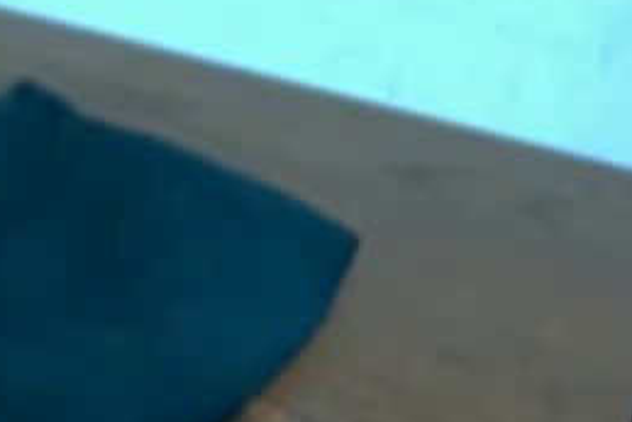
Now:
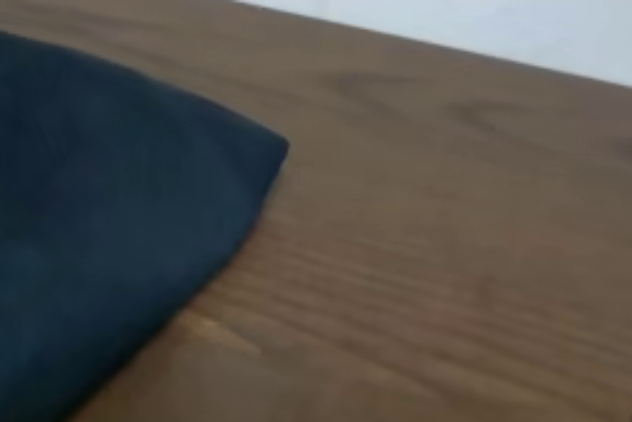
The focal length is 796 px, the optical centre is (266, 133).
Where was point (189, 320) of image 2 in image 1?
[260, 411]
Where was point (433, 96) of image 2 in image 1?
[502, 190]
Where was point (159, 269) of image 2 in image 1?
[235, 359]
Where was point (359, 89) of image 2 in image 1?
[430, 180]
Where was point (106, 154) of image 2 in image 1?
[188, 244]
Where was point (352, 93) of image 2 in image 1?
[423, 185]
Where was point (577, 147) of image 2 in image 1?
out of view
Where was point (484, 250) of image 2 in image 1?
[551, 352]
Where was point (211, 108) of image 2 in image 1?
[287, 201]
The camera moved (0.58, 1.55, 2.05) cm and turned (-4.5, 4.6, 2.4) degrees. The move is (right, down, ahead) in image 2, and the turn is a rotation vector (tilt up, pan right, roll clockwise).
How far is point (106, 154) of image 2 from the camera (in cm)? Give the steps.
In image 1: (188, 244)
Lens distortion: small
Corrected for the turn = (188, 244) rotated by (4.5, -4.6, -2.4) degrees = (127, 186)
Parallax in y = 186 - 154 = 32 px
Pixels from centre = 186 - 133 = 53 px
Depth = (focal length * move down - pixels from centre * move ahead) / parallax = (796 * 1.55 - 53 * 2.05) / 32 = (1233.8 - 108.65) / 32 = 1125.15 / 32 = 35.2 cm
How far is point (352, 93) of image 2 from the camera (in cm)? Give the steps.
In image 1: (423, 185)
Lens distortion: small
Corrected for the turn = (423, 185) rotated by (4.5, -4.6, -2.4) degrees = (358, 117)
Parallax in y = 117 - 93 = 24 px
Pixels from centre = 117 - 133 = -16 px
Depth = (focal length * move down - pixels from centre * move ahead) / parallax = (796 * 1.55 - (-16) * 2.05) / 24 = (1233.8 - (-32.8)) / 24 = 1266.6 / 24 = 52.8 cm
